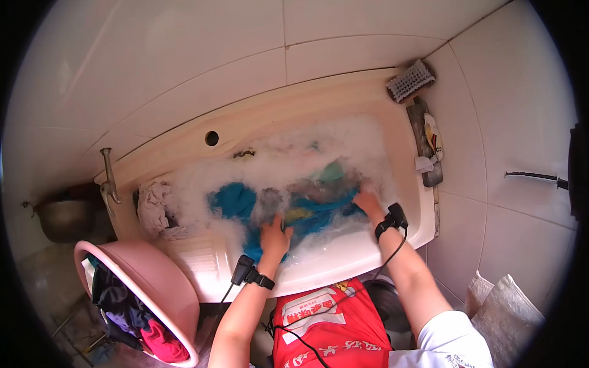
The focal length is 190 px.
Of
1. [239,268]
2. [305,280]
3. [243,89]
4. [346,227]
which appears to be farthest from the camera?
[346,227]

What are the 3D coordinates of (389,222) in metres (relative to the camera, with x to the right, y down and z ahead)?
(0.229, 0.096, 0.419)

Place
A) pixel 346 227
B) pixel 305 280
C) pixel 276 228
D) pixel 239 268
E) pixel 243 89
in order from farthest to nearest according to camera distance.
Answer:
pixel 346 227, pixel 276 228, pixel 305 280, pixel 239 268, pixel 243 89

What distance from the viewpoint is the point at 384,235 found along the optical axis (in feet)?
1.38

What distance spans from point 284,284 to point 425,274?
0.34 metres

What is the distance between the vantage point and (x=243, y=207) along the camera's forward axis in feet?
1.66

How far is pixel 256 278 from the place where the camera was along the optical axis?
376 millimetres

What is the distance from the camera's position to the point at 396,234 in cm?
40.1

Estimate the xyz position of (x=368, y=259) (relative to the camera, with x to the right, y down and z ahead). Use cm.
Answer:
(19.1, 19.8, 44.4)

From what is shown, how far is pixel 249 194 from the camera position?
0.50m

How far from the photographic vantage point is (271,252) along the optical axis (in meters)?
0.44

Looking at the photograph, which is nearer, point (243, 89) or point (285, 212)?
point (243, 89)

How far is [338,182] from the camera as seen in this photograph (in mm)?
525

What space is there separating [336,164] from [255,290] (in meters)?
0.39

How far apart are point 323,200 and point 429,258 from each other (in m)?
0.45

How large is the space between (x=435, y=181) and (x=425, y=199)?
58mm

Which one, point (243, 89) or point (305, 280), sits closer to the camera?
point (243, 89)

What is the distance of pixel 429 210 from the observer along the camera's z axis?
16.77 inches

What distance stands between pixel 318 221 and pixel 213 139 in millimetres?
357

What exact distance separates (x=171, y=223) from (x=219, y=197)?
19.1 centimetres

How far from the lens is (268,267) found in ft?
1.35

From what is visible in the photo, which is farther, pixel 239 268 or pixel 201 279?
pixel 201 279

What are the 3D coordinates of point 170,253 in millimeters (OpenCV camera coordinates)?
(-401, 234, 499)
